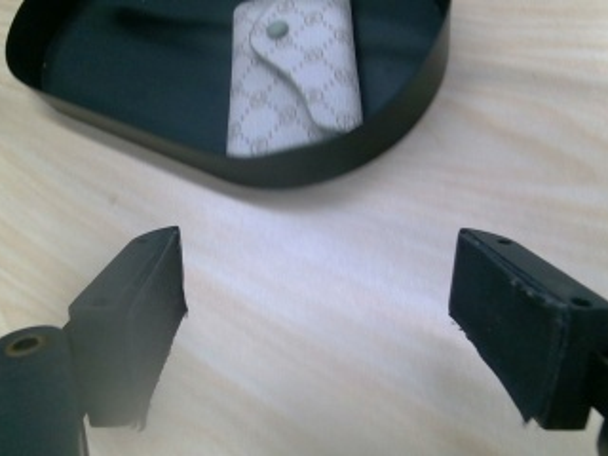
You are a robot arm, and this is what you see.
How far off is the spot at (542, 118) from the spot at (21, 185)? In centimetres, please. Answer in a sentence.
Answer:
The actual distance between the spot at (21, 185) and the spot at (542, 118) is close to 28 cm.
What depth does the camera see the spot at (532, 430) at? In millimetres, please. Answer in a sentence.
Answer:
The spot at (532, 430) sits 131 mm from the camera.
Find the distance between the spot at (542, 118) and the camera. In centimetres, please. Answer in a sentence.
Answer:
The spot at (542, 118) is at a depth of 17 cm.
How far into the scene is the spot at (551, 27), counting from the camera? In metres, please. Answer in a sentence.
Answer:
The depth of the spot at (551, 27) is 0.19 m.
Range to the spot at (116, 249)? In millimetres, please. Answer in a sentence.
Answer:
The estimated depth of the spot at (116, 249) from the camera is 205 mm.
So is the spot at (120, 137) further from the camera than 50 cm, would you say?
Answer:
no
